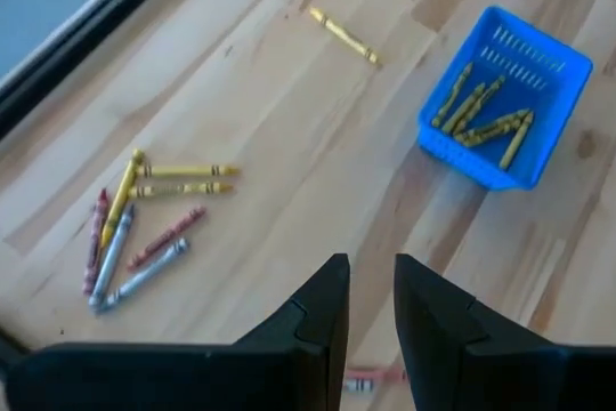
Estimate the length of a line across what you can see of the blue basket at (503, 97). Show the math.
Actual span ≈ 15.3 cm
Edge pixels: (463, 173), (544, 33)
Apparent span = √((544 − 463)² + (173 − 33)²) = 162 px
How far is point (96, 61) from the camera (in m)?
0.36
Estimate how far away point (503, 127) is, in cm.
37.3
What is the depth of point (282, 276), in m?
0.33
